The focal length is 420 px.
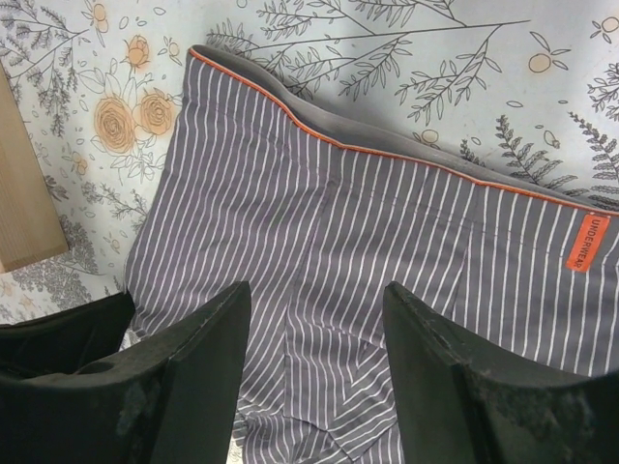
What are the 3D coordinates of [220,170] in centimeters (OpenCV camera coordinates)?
(-5.7, -3.9, 27.0)

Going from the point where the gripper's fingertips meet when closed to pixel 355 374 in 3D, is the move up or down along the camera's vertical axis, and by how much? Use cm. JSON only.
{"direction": "down", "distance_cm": 7.3}

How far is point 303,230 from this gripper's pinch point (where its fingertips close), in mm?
109

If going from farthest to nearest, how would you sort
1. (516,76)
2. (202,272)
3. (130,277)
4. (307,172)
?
(130,277) > (202,272) > (307,172) > (516,76)

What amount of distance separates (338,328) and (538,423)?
0.725 feet

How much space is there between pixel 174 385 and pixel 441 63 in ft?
0.611

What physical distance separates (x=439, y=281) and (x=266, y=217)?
11.1cm

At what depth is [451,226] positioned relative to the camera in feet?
0.715

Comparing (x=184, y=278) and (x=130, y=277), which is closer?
(x=184, y=278)

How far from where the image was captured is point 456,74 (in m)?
0.197

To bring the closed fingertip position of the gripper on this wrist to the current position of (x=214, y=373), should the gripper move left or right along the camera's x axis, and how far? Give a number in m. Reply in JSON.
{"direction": "left", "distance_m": 0.025}

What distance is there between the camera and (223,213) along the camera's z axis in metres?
0.278

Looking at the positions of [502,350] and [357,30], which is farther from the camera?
[357,30]

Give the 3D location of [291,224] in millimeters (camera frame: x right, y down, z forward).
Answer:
(-11, -4, 259)

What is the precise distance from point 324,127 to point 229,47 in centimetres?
8.0

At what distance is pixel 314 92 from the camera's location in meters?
0.228

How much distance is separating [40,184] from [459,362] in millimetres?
371

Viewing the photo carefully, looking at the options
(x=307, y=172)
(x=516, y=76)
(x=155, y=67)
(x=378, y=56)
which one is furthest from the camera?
(x=155, y=67)

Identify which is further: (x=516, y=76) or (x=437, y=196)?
(x=437, y=196)

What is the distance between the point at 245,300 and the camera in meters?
0.137

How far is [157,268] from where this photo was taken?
1.049ft

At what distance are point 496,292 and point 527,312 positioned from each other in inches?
0.72

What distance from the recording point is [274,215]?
262 mm

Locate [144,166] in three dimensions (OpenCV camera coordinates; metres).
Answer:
(-0.116, -0.046, 0.296)

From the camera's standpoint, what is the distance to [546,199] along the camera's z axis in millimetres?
190

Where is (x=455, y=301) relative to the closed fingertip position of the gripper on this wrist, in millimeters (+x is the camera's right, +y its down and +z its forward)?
(78, 18, 79)

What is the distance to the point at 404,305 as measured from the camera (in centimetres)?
11.4
